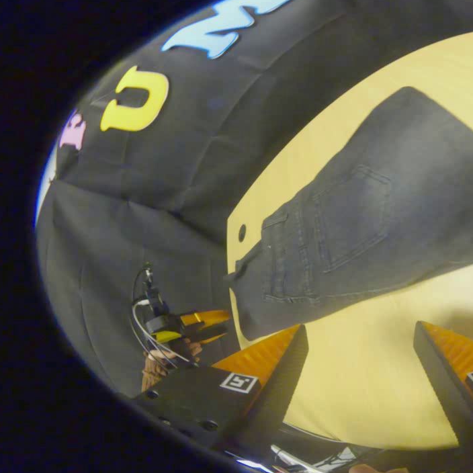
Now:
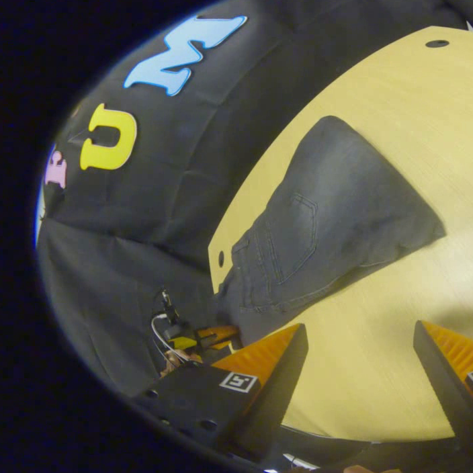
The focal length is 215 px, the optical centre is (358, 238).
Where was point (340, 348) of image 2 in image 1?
[372, 331]
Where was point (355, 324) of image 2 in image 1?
[399, 304]
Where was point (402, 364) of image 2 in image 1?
hidden
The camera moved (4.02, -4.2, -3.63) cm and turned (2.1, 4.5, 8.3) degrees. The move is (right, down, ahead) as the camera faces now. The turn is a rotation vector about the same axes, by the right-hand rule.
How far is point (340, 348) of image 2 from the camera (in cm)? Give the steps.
In image 1: (372, 331)
Lens distortion: too large to triangulate
Depth ≈ 25.3 cm
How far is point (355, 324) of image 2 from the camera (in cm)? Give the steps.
In image 1: (399, 304)
Lens distortion: too large to triangulate
Depth ≈ 24.6 cm
